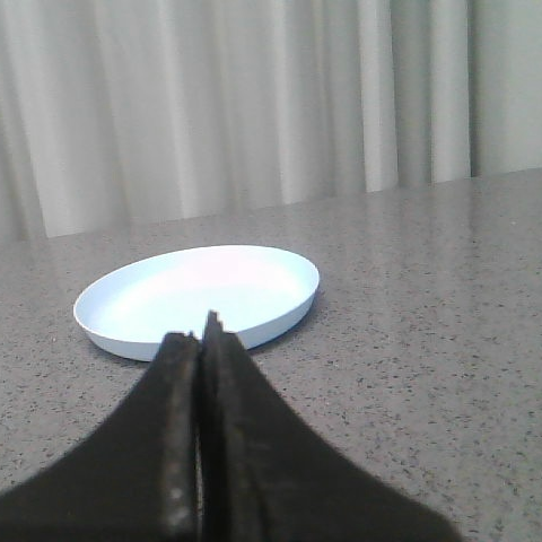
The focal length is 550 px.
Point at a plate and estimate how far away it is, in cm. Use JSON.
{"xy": [261, 288], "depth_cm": 44.9}
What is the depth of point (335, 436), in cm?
26.3
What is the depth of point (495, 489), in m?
0.219
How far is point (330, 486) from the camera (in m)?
0.066
